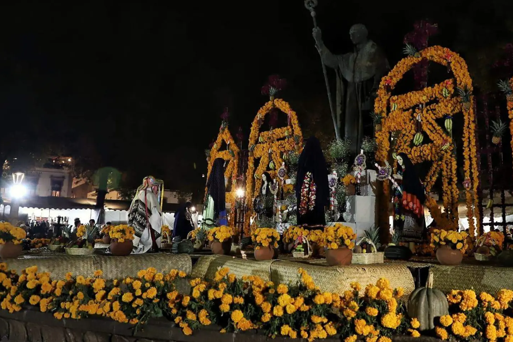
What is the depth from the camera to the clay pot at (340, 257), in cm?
537.9
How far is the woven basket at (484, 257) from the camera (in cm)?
681.2
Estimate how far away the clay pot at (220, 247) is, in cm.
756.6
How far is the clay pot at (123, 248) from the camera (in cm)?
708.6
